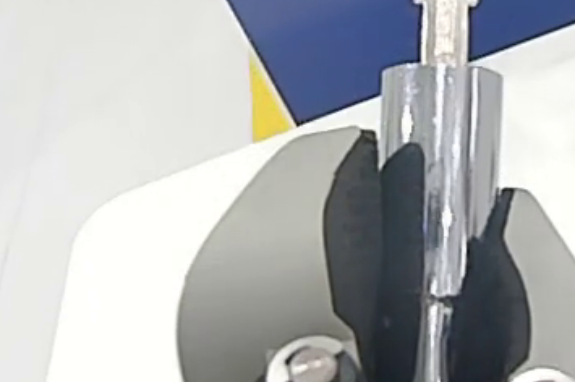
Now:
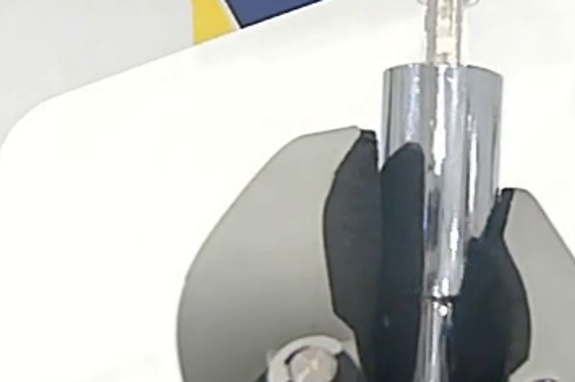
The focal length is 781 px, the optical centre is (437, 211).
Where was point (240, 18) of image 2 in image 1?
[296, 117]
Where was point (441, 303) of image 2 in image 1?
moved
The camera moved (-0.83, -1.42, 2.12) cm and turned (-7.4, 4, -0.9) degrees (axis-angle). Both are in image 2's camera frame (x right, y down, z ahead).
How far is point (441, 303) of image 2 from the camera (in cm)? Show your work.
In image 1: it moved, so can't triangulate
Estimated depth ≈ 11.2 cm
